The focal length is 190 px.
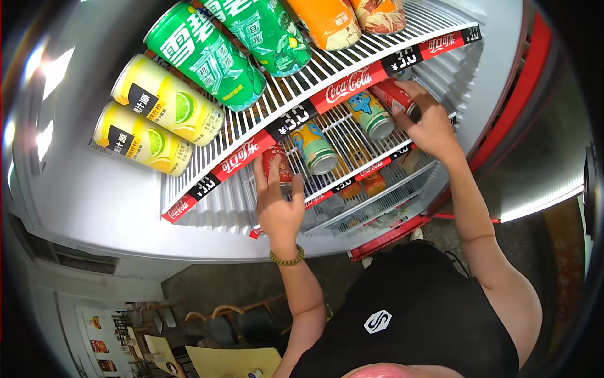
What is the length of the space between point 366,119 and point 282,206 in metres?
0.213

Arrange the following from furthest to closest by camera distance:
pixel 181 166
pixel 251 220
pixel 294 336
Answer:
pixel 251 220
pixel 294 336
pixel 181 166

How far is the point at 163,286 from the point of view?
7.876 feet

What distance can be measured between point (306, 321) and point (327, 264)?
4.061 feet

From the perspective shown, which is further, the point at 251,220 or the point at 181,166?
the point at 251,220

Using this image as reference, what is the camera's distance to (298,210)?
34.0 centimetres

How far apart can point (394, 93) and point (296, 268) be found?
385 mm

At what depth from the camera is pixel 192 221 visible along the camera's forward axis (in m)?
0.275

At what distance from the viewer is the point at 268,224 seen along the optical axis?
1.148 ft

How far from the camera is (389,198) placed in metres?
0.975

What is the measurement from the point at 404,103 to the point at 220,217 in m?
0.388

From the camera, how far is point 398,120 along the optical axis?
0.921 feet

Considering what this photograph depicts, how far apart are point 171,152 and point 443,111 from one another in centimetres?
40.0

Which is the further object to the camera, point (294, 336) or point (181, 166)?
point (294, 336)

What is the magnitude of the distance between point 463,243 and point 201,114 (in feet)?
1.677

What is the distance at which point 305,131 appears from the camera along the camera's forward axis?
0.351 meters

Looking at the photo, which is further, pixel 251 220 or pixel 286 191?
pixel 251 220

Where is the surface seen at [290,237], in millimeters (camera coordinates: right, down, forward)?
(-22, 82, 341)

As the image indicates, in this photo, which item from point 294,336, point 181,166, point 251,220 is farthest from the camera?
point 251,220

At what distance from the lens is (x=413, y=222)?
3.532 feet

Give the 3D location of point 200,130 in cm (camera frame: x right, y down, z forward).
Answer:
(-11.7, -6.9, 19.1)

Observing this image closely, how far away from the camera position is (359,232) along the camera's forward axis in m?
1.221

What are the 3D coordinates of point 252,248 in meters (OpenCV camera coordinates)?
(-0.108, 0.122, 0.392)
